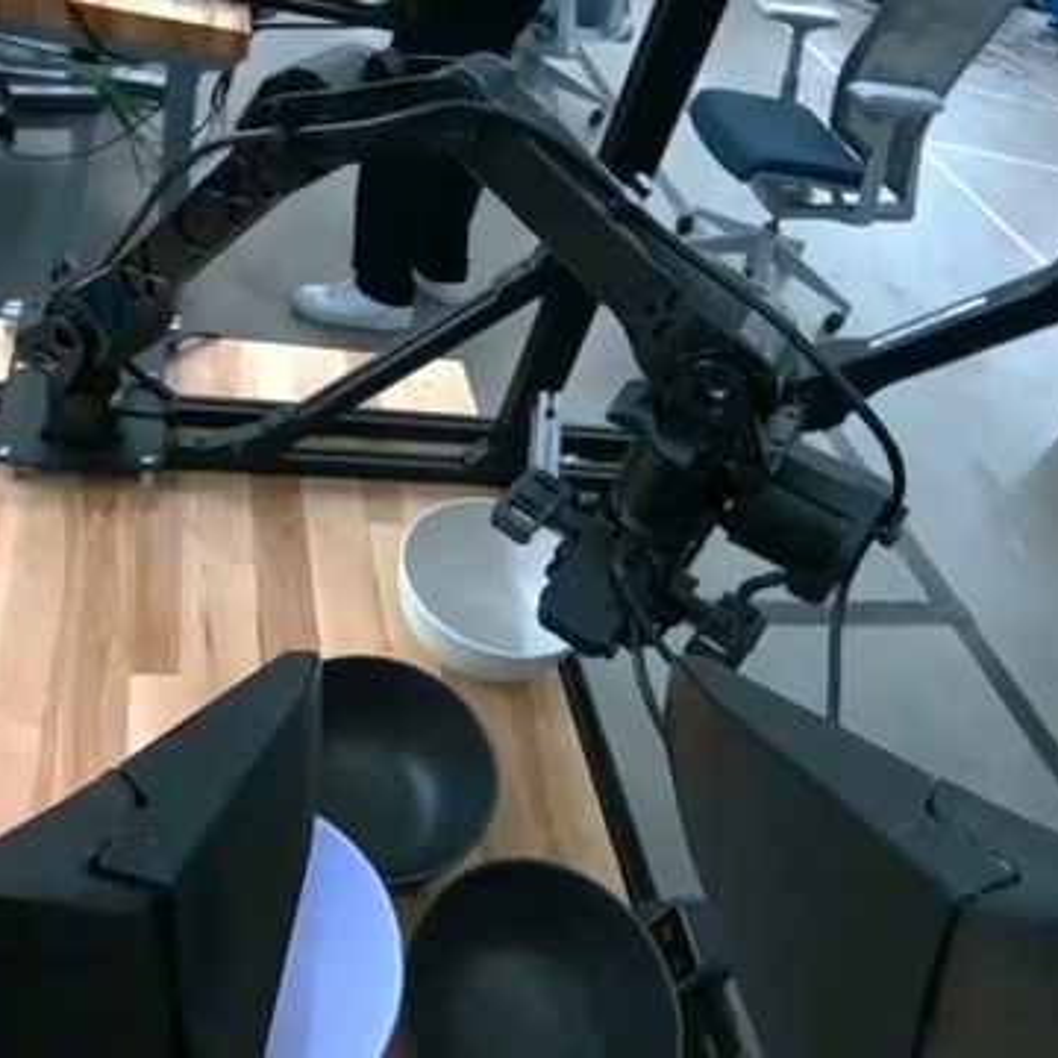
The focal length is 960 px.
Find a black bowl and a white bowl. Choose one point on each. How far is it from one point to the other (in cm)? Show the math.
Black bowl: at (407, 759), depth ~ 62.4 cm
White bowl: at (471, 577), depth ~ 74.4 cm
Gap in the image plane ~ 12.4 cm
Depth gap = 74.4 - 62.4 = 12.0 cm
Straight-line distance = sqrt(gap in the image plane**2 + depth gap**2) = sqrt(12.4**2 + 12.0**2) = 17.3 cm
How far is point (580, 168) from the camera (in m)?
0.50
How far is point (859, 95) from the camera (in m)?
2.78
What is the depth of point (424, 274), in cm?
248.4
